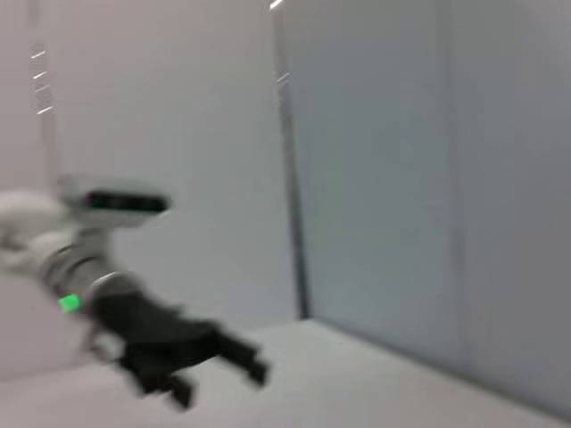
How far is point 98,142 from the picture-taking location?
83.8 centimetres

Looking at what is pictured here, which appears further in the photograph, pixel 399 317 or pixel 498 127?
pixel 399 317

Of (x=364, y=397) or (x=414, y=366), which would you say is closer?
(x=364, y=397)

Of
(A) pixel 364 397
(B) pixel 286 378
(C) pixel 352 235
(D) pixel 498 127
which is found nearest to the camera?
(D) pixel 498 127

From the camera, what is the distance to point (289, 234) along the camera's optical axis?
1024mm

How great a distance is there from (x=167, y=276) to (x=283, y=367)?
249 millimetres

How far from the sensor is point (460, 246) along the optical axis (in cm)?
68.2

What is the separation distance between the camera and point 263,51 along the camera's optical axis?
0.971 meters

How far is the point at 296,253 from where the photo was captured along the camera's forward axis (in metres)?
1.022

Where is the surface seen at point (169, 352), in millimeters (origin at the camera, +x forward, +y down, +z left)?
(437, 111, 98)

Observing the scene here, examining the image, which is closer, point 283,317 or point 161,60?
point 161,60

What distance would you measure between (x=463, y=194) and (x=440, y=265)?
10.4 centimetres

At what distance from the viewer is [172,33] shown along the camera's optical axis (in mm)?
887

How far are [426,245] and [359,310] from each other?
0.651 feet

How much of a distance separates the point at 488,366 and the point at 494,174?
238 millimetres

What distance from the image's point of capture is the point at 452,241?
0.691 meters

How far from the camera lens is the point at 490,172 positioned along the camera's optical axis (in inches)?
24.81

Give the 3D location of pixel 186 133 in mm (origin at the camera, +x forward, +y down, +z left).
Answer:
(909, -138, 177)

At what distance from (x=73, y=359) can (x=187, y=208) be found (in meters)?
0.296

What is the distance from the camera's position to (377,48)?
0.762 m

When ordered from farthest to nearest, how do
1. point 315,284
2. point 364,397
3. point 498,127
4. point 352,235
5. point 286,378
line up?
point 315,284 > point 352,235 > point 286,378 > point 364,397 > point 498,127

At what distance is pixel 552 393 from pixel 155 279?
1.966ft

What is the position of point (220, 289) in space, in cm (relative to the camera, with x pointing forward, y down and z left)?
(95.9, 13.2, 12.5)
